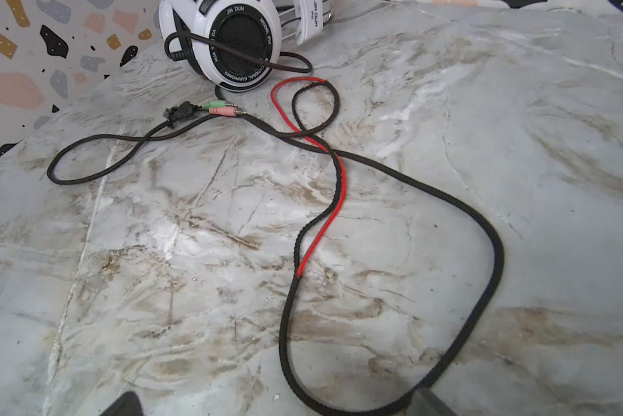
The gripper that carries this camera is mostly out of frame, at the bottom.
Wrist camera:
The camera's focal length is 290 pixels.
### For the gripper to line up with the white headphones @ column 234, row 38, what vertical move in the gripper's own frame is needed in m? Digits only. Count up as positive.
0.125

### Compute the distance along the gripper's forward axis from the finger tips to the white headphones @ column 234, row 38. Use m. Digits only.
0.288

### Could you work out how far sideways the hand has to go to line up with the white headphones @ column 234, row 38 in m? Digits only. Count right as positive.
-0.039

